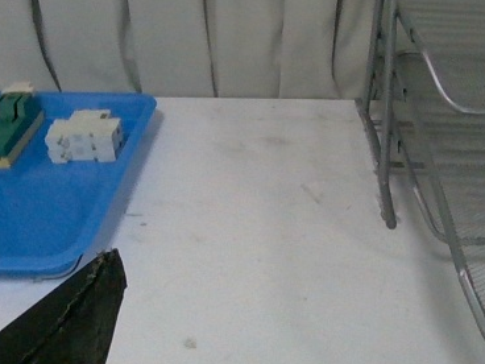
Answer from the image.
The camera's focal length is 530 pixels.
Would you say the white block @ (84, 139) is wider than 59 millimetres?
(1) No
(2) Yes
(2)
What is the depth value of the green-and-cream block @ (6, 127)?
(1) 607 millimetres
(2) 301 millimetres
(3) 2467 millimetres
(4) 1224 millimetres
(1)
